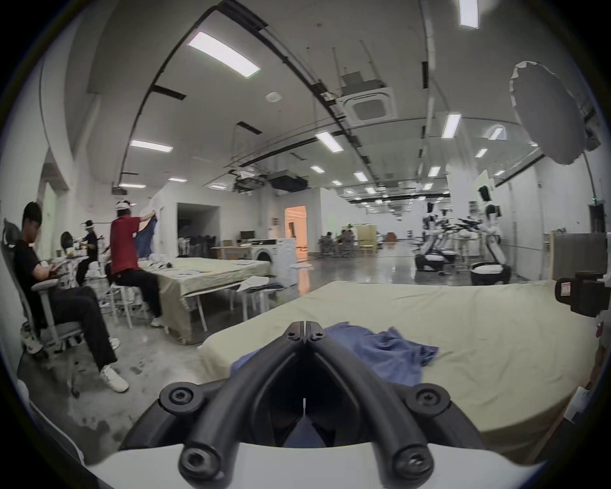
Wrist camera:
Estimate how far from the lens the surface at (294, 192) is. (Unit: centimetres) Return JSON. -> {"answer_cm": 852.9}
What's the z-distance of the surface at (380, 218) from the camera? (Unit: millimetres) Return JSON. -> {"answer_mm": 8291}
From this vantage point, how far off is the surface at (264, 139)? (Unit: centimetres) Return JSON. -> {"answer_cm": 696.4}
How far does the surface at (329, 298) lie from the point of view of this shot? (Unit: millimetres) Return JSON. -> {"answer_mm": 1058}
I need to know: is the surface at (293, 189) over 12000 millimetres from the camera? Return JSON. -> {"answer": false}
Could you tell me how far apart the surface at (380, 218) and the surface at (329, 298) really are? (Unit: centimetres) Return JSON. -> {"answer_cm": 820.1}
